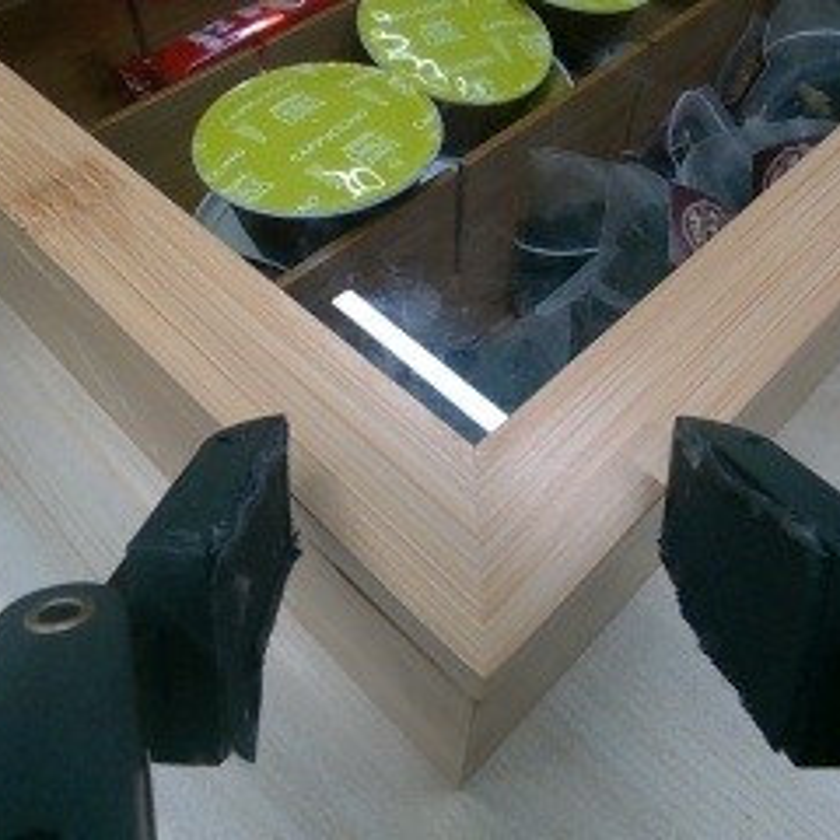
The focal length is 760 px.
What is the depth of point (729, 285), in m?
0.129
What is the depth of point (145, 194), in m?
0.142
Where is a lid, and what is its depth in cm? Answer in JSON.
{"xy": [316, 138], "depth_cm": 15.9}
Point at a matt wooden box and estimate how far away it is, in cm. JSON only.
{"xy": [477, 540], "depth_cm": 10.2}
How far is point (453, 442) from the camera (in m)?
0.111
